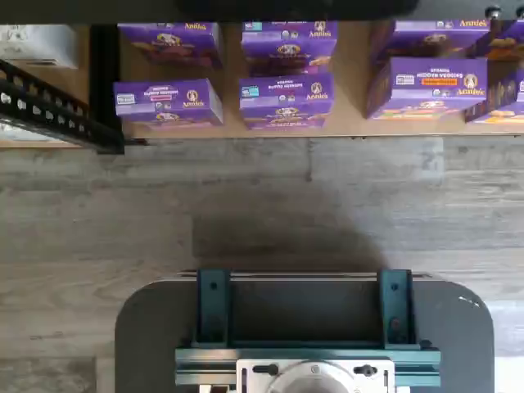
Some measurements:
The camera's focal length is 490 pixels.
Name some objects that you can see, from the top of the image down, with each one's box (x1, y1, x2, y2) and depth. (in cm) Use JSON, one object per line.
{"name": "purple snack box", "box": [370, 20, 490, 62], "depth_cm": 71.3}
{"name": "purple snack box", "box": [469, 20, 524, 61], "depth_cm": 78.5}
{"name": "purple snack box", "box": [242, 21, 337, 76], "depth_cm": 73.5}
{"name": "purple snack box", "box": [118, 22, 223, 68], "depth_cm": 78.0}
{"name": "white box", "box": [0, 25, 78, 69], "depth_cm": 78.9}
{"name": "purple snack box", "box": [368, 57, 487, 120], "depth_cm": 71.7}
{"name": "black perforated metal bracket", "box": [0, 61, 124, 154], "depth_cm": 62.1}
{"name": "purple snack box", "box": [465, 70, 524, 125], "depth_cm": 75.7}
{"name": "purple snack box", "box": [240, 73, 334, 129], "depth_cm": 72.0}
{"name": "purple snack box", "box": [114, 79, 223, 129], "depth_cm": 72.4}
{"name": "white box", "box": [0, 123, 63, 142], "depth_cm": 82.7}

